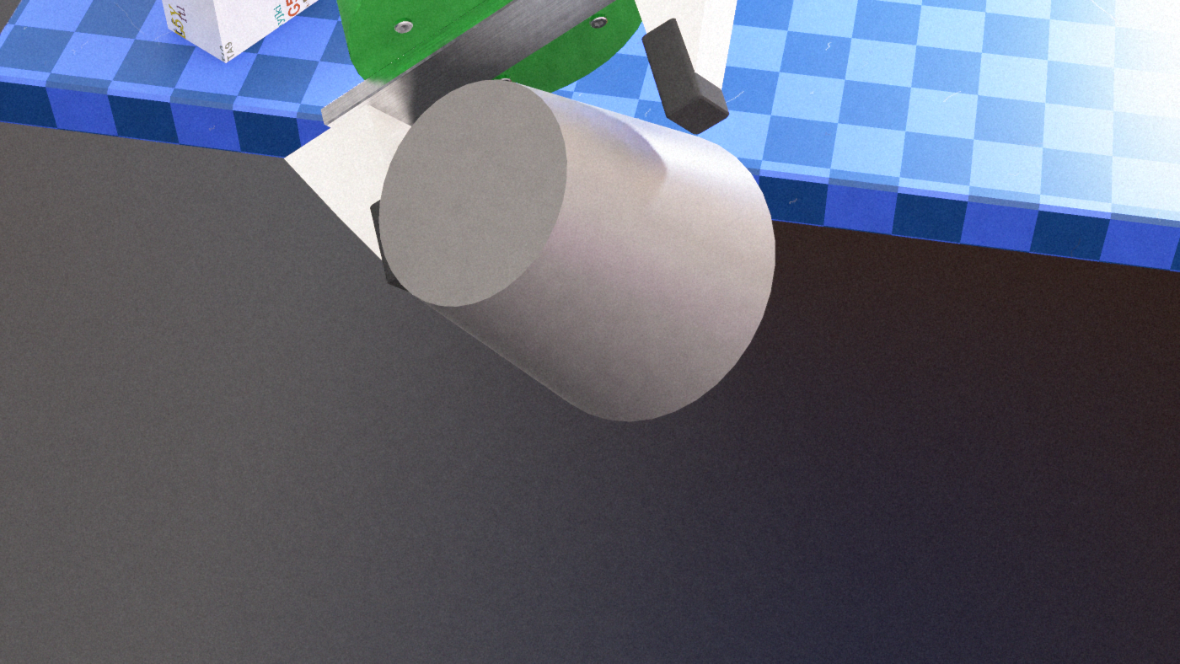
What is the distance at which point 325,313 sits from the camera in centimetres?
197.8

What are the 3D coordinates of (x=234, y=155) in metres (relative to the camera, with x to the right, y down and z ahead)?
(-0.398, -0.198, 2.140)

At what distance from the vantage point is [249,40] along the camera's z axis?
889mm

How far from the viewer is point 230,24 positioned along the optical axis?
873mm

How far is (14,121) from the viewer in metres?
0.900

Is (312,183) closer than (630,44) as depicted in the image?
Yes

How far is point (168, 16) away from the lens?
2.930 ft

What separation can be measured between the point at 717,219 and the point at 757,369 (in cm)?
144.9

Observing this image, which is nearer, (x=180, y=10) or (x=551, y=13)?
(x=551, y=13)

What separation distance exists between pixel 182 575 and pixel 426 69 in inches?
52.07

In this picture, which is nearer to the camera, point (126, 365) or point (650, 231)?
point (650, 231)

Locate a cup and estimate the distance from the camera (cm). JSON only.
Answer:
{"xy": [581, 244], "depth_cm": 44.5}

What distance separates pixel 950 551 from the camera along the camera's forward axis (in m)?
1.769

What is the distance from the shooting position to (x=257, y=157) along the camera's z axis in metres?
2.137

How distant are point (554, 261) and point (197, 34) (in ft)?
1.609

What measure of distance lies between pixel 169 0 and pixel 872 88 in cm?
32.5

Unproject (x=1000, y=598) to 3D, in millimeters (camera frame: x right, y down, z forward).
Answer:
(372, 242, 1733)

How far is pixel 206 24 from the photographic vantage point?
34.40 inches
